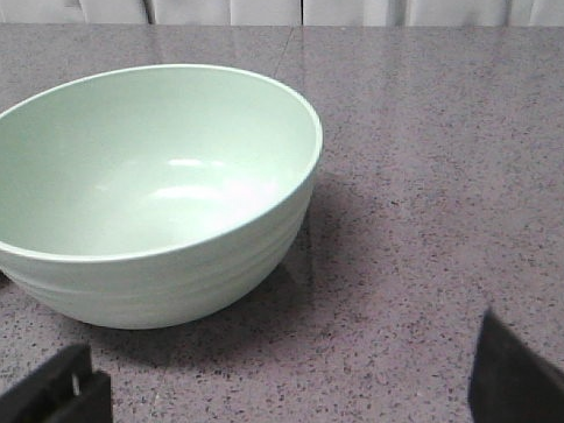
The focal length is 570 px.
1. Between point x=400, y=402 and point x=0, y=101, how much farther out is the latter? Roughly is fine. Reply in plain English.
From the camera, point x=0, y=101 is more distant than point x=400, y=402 by 29 cm.
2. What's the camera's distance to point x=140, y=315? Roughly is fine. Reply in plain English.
The distance from the camera to point x=140, y=315 is 28 cm.
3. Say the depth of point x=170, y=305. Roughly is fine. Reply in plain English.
In camera coordinates, point x=170, y=305 has a depth of 27 cm.
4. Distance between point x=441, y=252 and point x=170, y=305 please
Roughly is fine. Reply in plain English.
distance from point x=441, y=252 to point x=170, y=305 is roughly 19 cm
